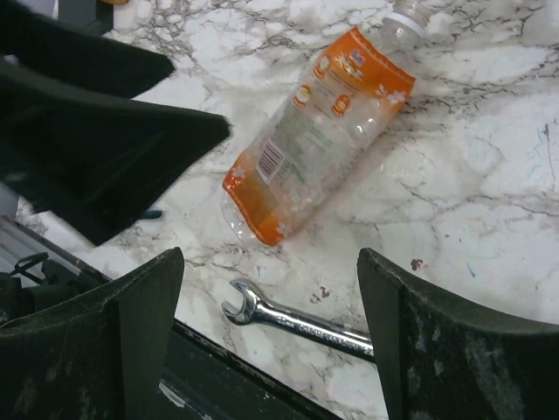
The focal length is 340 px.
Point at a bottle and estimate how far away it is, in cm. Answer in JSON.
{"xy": [358, 83], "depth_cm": 22.9}
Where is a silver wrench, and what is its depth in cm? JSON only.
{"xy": [258, 310], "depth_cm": 31.5}
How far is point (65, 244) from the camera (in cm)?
50.7
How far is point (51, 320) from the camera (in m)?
0.08
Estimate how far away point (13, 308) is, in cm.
38.1
